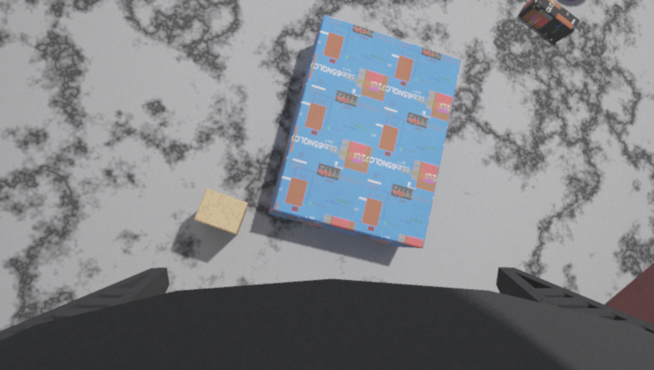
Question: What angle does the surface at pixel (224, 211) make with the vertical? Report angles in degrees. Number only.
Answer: 90

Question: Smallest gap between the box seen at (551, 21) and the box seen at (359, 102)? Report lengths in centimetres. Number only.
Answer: 13.0

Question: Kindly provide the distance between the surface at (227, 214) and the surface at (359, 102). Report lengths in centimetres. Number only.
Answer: 14.3

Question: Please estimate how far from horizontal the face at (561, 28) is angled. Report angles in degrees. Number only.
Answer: 90

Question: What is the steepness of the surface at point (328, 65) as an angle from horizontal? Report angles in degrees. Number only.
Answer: 0

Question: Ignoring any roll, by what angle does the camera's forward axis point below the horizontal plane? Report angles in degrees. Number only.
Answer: 77

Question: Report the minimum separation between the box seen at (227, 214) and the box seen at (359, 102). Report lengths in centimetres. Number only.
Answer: 2.0

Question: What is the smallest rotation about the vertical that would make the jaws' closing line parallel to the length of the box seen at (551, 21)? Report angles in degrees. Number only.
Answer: 33

